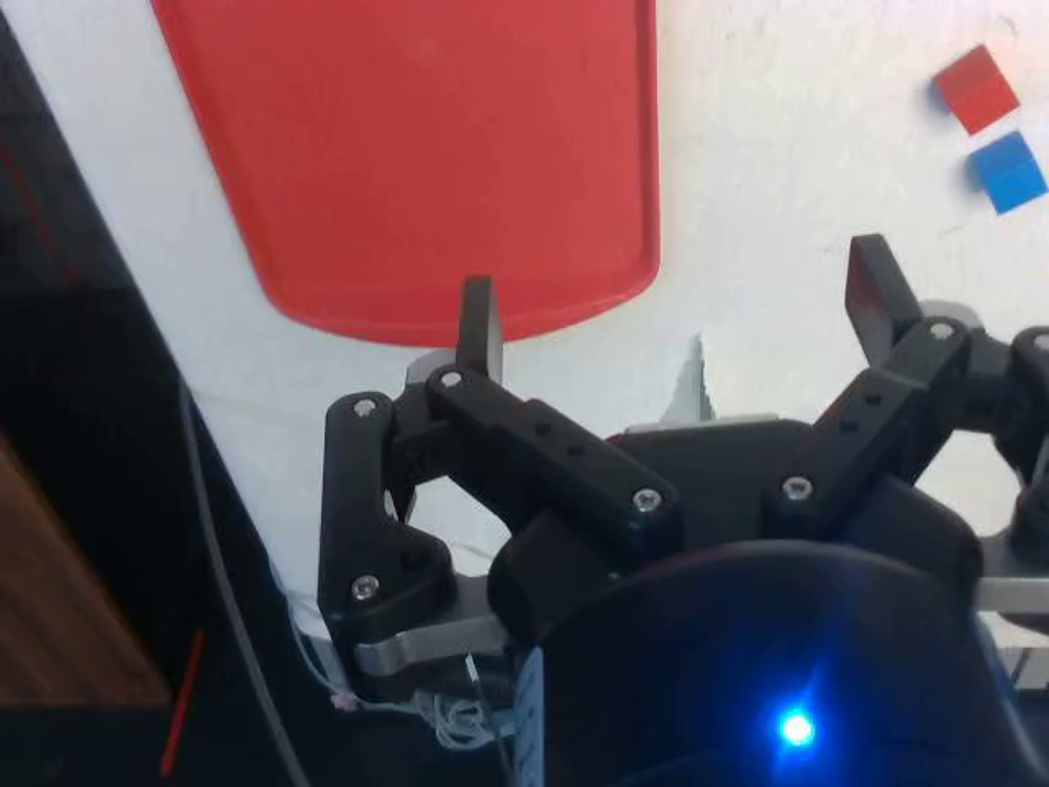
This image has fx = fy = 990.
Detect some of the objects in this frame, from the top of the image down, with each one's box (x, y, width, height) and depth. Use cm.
1. red tray: [154, 0, 505, 346]; 59.6 cm
2. red cube: [934, 44, 85, 90]; 52.6 cm
3. blue cube: [970, 131, 77, 84]; 57.0 cm

